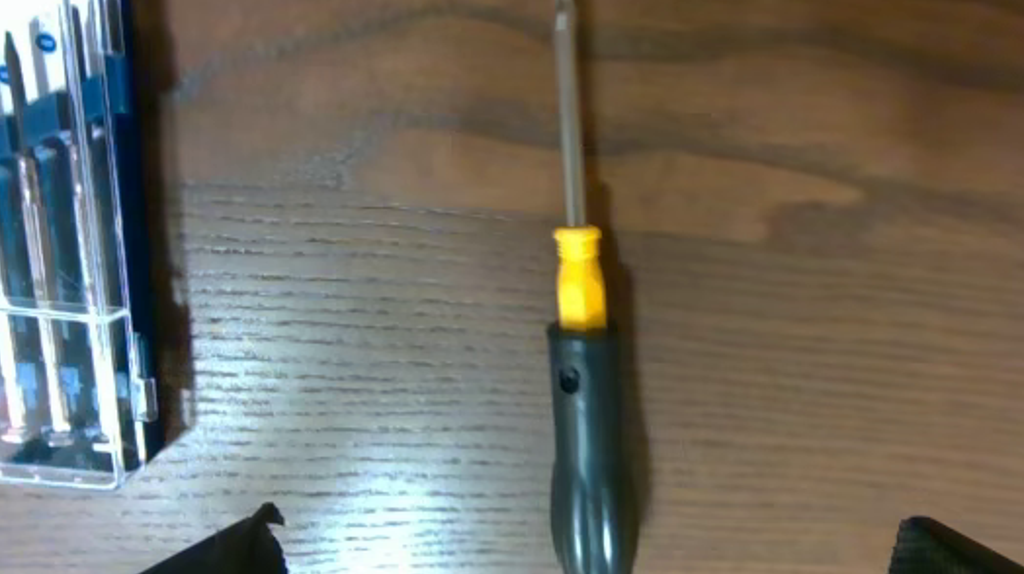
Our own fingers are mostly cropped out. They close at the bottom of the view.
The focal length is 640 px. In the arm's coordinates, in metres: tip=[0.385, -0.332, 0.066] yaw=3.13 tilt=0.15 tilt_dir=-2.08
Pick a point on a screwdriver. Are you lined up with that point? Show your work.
Screwdriver: pixel (593, 506)
Spot straight below the gripper: (563, 410)
Error right in the image ~ 0.007 m
Error up in the image ~ -0.027 m
Image right, in the arm's axes = (cos(yaw), sin(yaw)) = (cos(3.13), sin(3.13)) = (-1.000, 0.012)
Image up, in the arm's axes = (-sin(yaw), cos(yaw)) = (-0.012, -1.000)
Move = error right * image right + error up * image up = 0.007 * (-1.000, 0.012) + (-0.027) * (-0.012, -1.000) = (-0.007, 0.027) m
Goal = tip + move = (0.385, -0.332) + (-0.007, 0.027) = (0.378, -0.305) m
Distance to move = sqrt((-0.007)**2 + 0.027**2) = 0.028 m
Lined up (within 0.02 m)? 0.028 >= 0.02, so no
